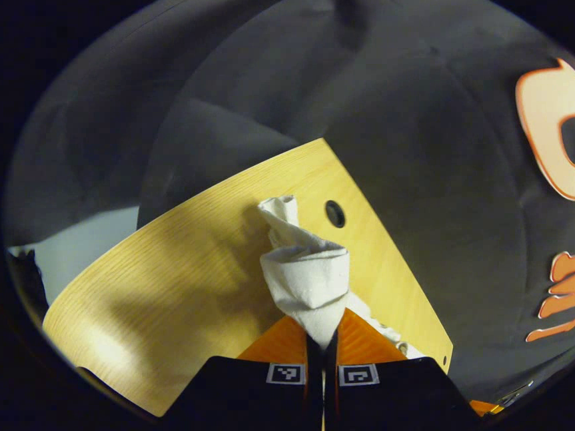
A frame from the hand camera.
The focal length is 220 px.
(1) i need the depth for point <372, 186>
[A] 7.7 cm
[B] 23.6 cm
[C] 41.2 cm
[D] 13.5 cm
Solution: C
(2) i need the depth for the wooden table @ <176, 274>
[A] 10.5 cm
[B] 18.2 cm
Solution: B
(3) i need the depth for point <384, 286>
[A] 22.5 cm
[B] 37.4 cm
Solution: B
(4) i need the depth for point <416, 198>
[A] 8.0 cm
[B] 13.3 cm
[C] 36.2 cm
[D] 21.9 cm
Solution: C
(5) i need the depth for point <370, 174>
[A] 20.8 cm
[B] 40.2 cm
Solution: B
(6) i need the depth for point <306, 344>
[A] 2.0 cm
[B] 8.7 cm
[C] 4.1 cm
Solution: B
